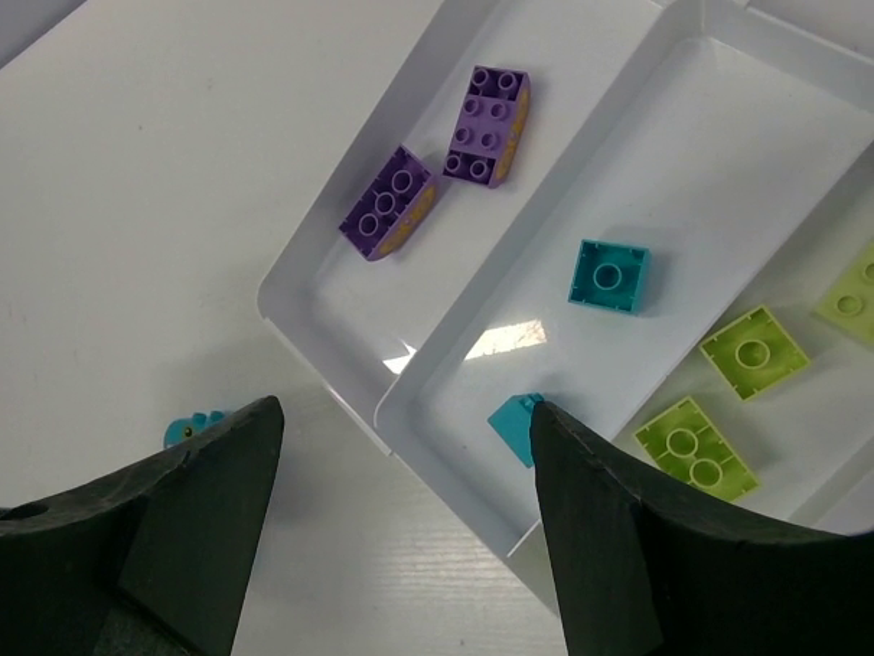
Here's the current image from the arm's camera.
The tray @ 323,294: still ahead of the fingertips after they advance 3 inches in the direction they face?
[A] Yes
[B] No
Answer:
A
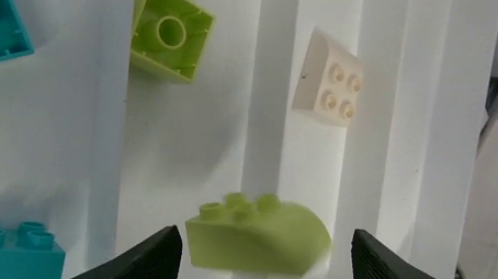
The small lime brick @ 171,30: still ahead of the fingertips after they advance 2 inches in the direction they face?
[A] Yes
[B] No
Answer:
A
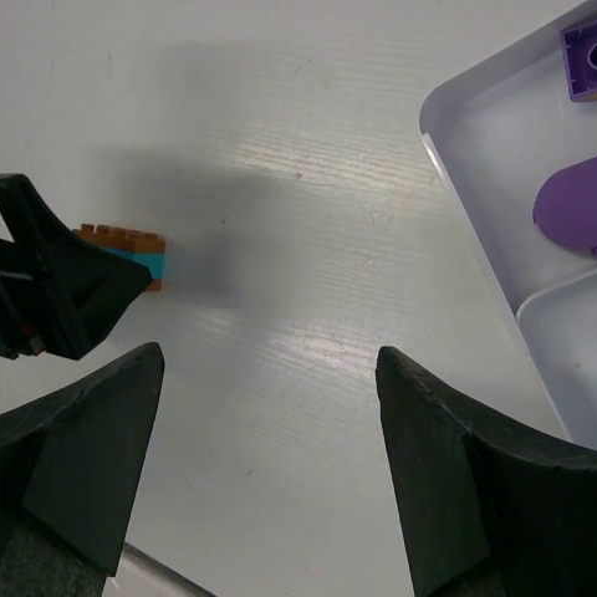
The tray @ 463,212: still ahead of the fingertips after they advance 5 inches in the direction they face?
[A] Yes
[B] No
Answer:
B
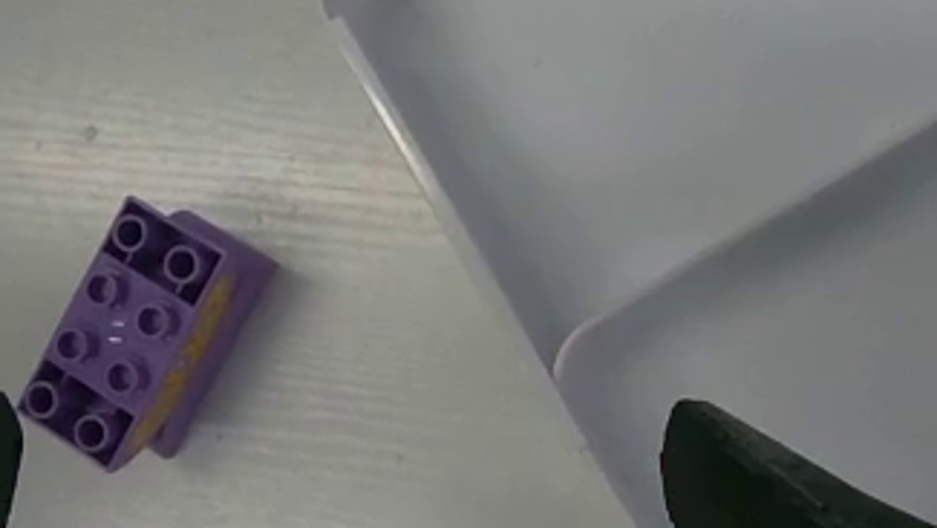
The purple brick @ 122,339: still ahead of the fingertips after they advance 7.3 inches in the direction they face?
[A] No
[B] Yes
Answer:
A
